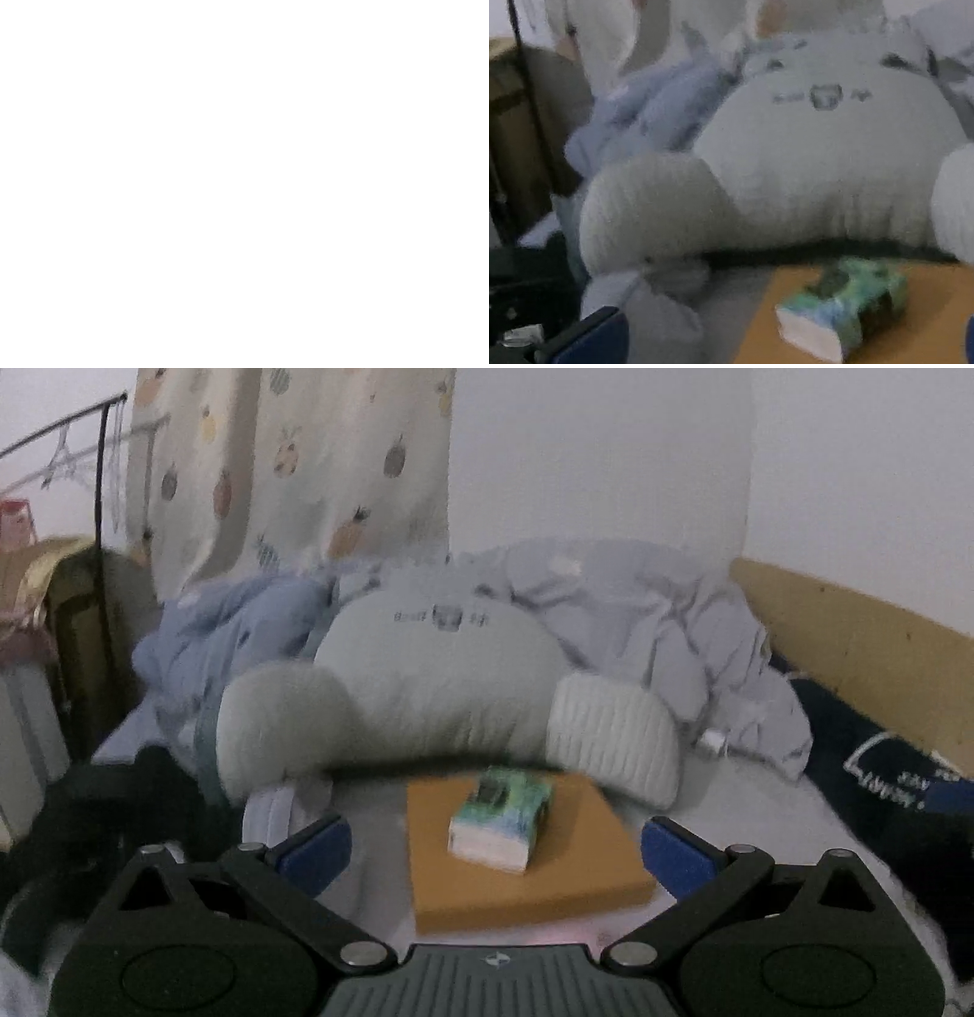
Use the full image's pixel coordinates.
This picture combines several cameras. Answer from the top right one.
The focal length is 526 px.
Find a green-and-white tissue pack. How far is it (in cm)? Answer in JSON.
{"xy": [846, 304], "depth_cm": 55.6}
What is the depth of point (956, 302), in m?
0.603
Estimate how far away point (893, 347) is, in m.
0.551
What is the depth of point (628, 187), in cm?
68.5
